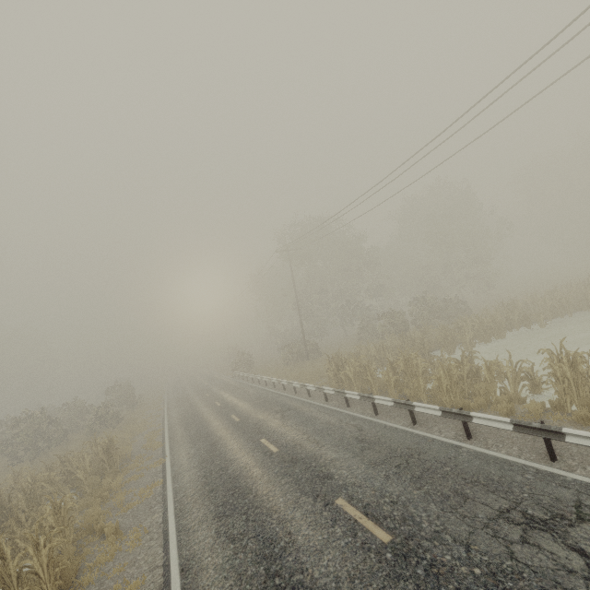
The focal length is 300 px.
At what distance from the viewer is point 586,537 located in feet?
14.6

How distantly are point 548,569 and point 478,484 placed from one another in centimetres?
208

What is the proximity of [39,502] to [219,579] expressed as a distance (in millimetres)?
10750

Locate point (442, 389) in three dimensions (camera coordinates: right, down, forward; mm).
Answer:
(5196, 3318, 10359)

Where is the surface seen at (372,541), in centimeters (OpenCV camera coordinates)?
(144, 456, 546)

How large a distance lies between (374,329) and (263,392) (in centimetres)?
1442

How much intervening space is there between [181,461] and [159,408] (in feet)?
57.6

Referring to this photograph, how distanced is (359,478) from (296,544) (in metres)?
2.27

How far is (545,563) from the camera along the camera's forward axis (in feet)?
13.8

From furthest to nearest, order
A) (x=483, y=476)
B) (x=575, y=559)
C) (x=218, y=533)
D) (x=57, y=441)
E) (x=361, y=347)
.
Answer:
(x=57, y=441) > (x=361, y=347) > (x=218, y=533) > (x=483, y=476) > (x=575, y=559)

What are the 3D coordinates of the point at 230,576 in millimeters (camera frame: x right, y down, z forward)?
(-1239, 5445, 5703)

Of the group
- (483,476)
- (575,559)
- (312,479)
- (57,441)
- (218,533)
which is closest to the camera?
(575,559)

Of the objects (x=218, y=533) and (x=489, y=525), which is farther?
(x=218, y=533)

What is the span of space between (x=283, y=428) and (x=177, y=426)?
384 inches

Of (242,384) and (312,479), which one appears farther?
(242,384)

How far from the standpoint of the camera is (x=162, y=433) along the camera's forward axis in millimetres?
18797

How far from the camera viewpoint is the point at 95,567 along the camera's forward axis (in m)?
7.55

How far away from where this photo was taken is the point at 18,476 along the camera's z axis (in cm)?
1409

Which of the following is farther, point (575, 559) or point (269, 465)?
point (269, 465)

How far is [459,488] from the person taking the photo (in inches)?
245
